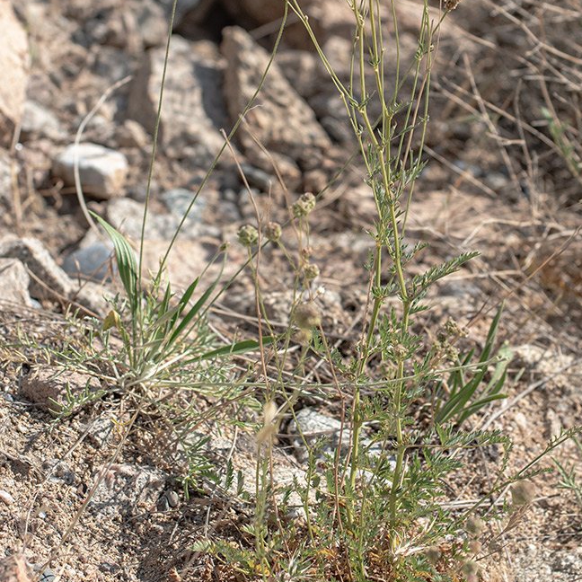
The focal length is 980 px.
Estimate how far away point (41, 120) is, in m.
2.980
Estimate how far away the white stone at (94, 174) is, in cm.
280.3
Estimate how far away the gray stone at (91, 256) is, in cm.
248.4
